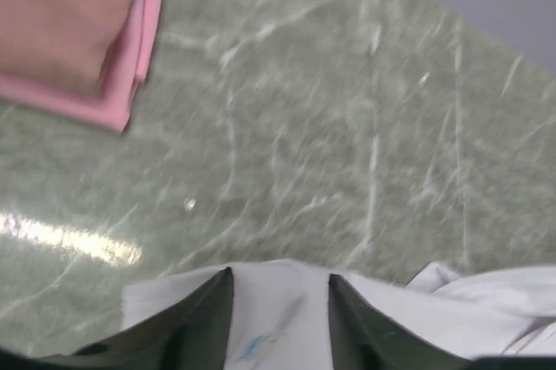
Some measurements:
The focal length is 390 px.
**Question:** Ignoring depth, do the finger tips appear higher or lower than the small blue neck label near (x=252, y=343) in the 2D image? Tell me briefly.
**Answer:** The finger tips are higher in the 2D image.

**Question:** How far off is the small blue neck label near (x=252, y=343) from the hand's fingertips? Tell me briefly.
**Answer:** Roughly 128 millimetres.

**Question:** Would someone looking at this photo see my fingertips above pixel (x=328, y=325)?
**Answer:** Yes.

